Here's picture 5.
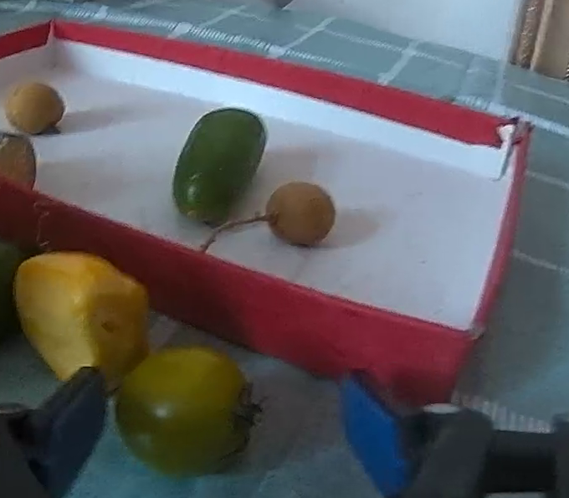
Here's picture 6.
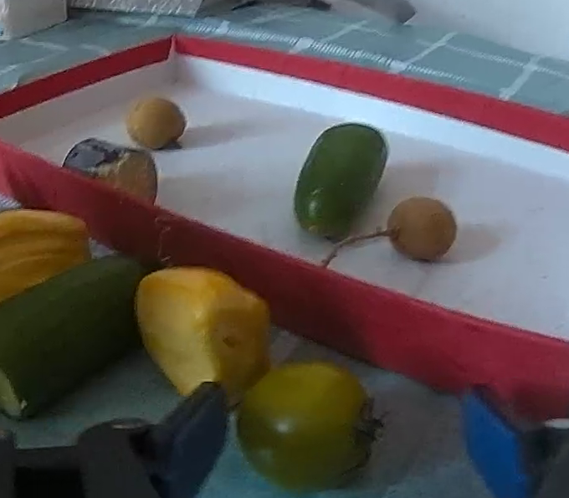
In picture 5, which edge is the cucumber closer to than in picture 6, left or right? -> left
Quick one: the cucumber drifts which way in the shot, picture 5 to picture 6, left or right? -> right
